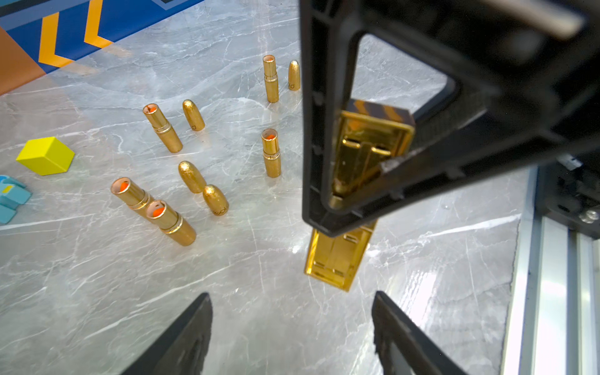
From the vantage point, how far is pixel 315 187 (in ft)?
0.239

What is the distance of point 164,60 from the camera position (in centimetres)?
38.9

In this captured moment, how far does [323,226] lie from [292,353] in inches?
5.58

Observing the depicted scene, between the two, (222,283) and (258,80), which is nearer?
(222,283)

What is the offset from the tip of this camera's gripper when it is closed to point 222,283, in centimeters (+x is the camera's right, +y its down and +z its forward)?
(-6.6, 3.6, 9.9)

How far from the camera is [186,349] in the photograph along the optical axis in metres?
0.070

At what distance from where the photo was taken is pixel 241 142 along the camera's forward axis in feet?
0.928

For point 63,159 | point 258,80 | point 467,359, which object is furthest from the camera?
point 258,80

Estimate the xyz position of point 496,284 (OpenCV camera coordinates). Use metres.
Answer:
(0.186, 0.087, 0.193)

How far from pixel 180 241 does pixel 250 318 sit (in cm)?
9.3

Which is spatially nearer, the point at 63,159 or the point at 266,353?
the point at 266,353

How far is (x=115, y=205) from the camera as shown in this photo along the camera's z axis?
0.775 ft

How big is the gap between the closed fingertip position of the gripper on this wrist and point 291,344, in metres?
0.105

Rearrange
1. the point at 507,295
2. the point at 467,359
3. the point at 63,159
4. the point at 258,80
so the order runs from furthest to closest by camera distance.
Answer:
the point at 258,80, the point at 63,159, the point at 507,295, the point at 467,359

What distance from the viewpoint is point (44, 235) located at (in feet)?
0.718

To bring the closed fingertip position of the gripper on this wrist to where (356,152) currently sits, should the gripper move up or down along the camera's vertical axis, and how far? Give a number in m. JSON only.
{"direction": "up", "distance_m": 0.060}

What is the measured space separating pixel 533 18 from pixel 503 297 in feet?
0.810

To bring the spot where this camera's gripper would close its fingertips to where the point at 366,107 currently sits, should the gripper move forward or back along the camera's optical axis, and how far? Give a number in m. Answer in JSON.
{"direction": "back", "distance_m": 0.030}

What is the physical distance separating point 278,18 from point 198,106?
0.301m

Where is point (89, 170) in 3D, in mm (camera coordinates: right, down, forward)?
(-253, -15, 262)

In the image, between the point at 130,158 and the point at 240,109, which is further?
the point at 240,109

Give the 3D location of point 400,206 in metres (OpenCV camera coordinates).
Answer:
(0.031, 0.006, 0.062)

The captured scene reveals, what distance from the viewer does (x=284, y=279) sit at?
196mm

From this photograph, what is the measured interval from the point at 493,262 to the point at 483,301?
0.040 meters

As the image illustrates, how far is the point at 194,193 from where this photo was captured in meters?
0.243

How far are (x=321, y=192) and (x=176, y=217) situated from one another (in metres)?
0.159

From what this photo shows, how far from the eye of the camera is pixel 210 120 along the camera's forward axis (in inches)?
12.01
